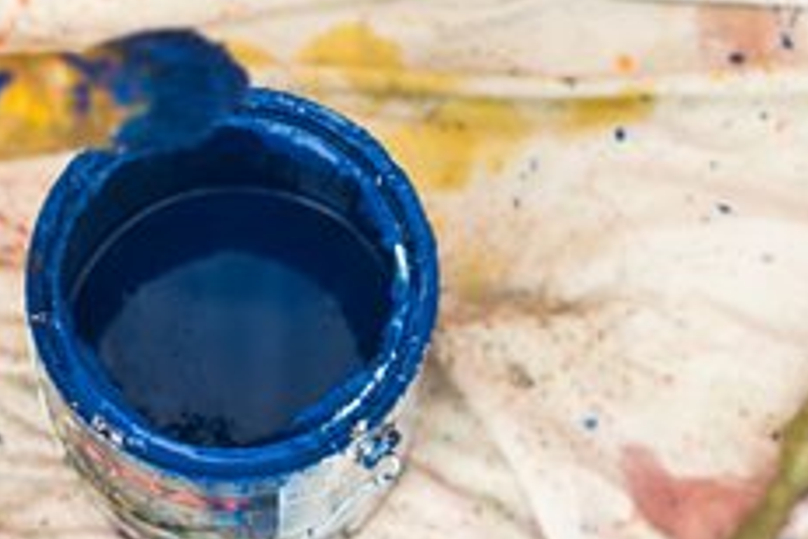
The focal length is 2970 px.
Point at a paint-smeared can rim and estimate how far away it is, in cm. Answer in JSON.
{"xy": [337, 400], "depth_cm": 119.1}
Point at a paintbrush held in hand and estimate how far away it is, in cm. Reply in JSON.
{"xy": [19, 103], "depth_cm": 106.9}
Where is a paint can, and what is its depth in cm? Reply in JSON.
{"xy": [236, 330], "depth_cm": 128.6}
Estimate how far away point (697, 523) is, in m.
1.34
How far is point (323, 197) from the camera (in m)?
1.26
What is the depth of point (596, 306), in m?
1.36
